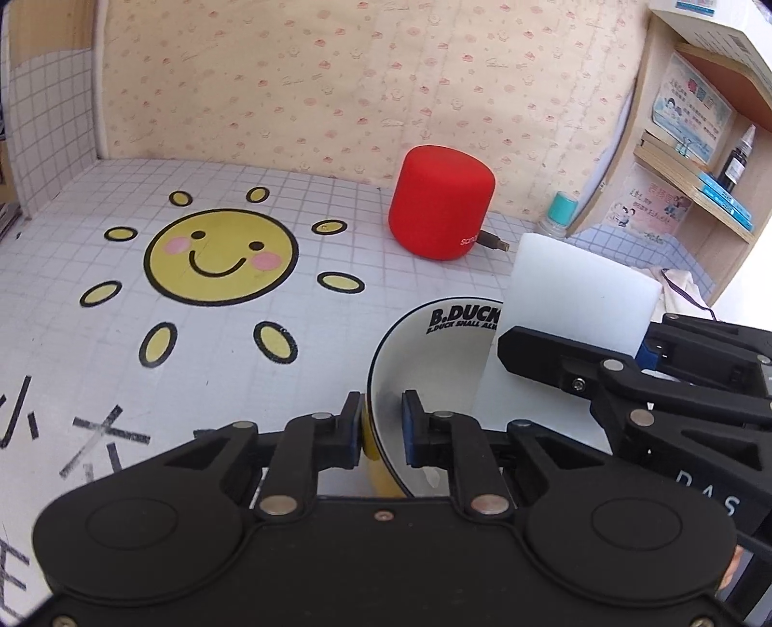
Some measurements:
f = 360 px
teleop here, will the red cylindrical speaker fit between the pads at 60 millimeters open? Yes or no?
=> No.
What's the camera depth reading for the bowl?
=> About 155 millimeters.
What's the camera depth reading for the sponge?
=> Close to 122 millimeters.
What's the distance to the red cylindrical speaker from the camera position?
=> Somewhere near 260 millimeters.
